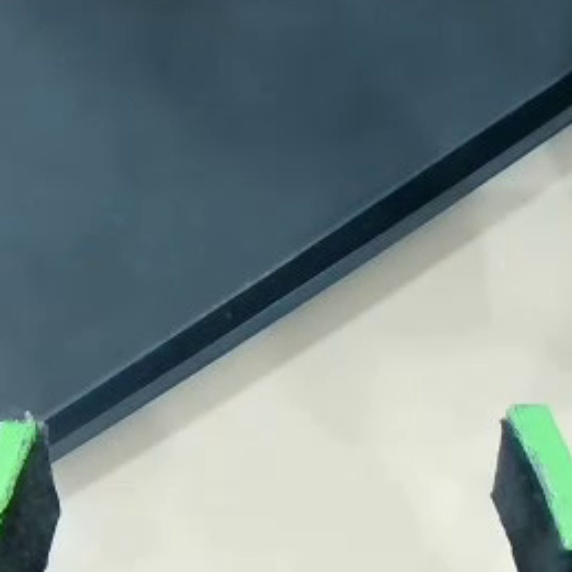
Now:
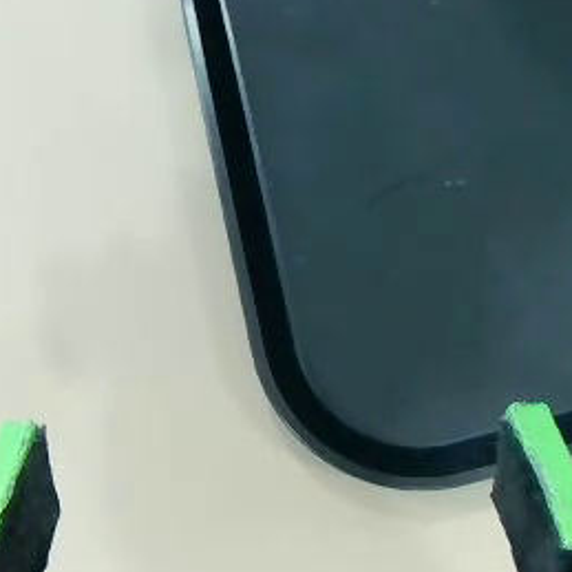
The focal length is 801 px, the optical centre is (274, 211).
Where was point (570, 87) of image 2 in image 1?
[12, 43]
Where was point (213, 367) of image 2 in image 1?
out of view
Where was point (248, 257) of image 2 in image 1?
out of view
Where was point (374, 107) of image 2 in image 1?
out of view
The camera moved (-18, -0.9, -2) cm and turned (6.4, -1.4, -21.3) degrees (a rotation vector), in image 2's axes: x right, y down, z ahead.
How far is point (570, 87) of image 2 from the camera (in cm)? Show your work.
Match in image 1: (12, 43)
Lens distortion: too large to triangulate
Depth by eye ≈ 29.7 cm
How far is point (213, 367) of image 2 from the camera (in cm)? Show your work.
Match in image 1: out of view, so can't triangulate
Depth by eye ≈ 28.5 cm
